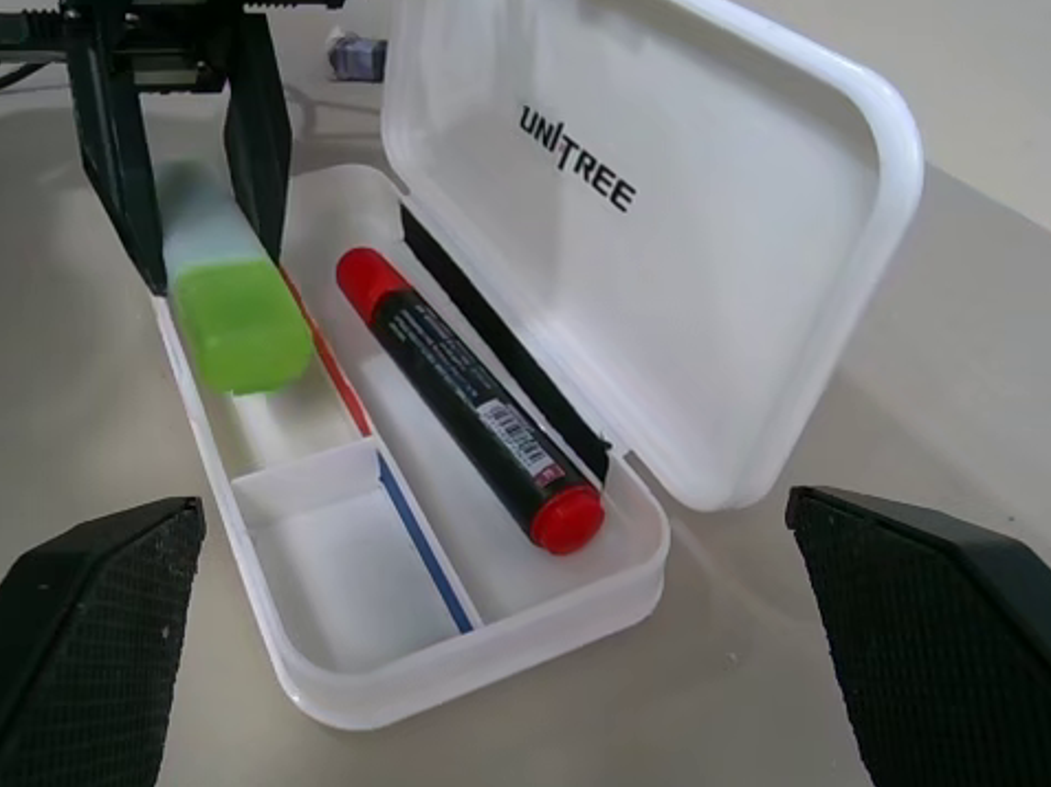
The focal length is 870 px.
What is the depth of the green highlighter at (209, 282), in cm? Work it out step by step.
Actual size ≈ 2.6 cm
Edges: (169, 303), (265, 255)
Apparent size = √((265 − 169)² + (303 − 255)²) = 107 px
Depth = focal length × actual size ÷ apparent size = 870 × 2.6 ÷ 107 = 21.1 cm
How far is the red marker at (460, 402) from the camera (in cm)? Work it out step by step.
Actual size ≈ 1.5 cm
Edges: (440, 420), (492, 376)
Apparent size = √((492 − 440)² + (420 − 376)²) = 68 px
Depth = focal length × actual size ÷ apparent size = 870 × 1.5 ÷ 68 = 19.2 cm
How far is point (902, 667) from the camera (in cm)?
7.8
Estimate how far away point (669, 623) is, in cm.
17.0
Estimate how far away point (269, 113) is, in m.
0.230
